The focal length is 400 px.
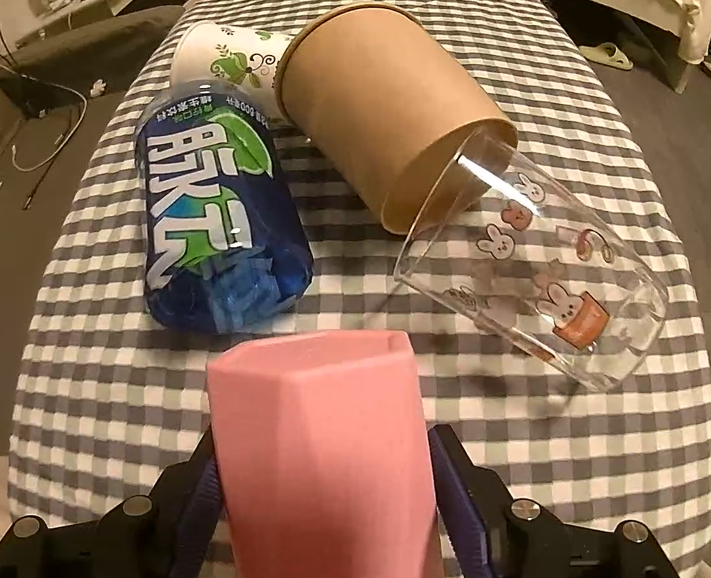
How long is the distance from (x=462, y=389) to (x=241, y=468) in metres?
0.104

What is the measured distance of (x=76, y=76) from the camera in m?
0.597

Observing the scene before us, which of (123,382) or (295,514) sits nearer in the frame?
(295,514)

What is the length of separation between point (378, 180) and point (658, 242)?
0.171 m

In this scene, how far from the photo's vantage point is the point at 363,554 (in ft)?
0.236

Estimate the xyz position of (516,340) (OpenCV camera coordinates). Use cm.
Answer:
(5.9, 1.8, 13.6)

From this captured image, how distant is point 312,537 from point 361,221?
151 millimetres

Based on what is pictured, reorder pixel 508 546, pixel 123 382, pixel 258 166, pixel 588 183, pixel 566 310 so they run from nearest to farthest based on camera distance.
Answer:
1. pixel 508 546
2. pixel 566 310
3. pixel 258 166
4. pixel 123 382
5. pixel 588 183

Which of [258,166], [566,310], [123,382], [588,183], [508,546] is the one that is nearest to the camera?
[508,546]

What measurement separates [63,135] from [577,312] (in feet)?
2.774

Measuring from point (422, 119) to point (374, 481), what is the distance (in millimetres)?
116

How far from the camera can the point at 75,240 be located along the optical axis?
8.10 inches

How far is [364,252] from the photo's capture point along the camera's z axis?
0.618ft

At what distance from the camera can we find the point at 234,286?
0.459 feet

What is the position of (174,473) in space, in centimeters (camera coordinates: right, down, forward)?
(-4.3, 4.3, 8.0)

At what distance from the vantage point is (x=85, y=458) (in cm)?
14.9

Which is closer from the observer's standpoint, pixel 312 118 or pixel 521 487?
pixel 521 487

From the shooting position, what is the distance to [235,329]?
0.560ft

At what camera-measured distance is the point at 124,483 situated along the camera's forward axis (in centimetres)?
14.4

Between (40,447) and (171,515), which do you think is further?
(40,447)

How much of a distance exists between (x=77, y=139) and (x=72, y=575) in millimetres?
770

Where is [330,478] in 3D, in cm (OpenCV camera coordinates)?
(-0.5, 3.8, 7.4)

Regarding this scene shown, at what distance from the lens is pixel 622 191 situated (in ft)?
0.649
